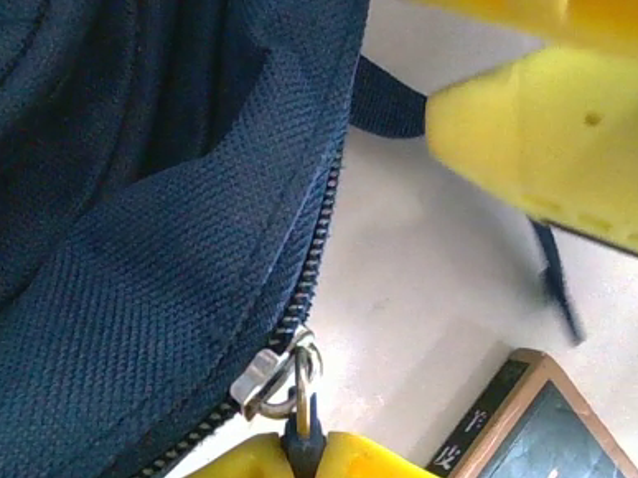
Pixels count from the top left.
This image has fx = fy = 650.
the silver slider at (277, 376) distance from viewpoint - 0.096 metres.
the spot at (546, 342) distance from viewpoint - 0.221 metres.
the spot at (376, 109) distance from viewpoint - 0.190 metres.
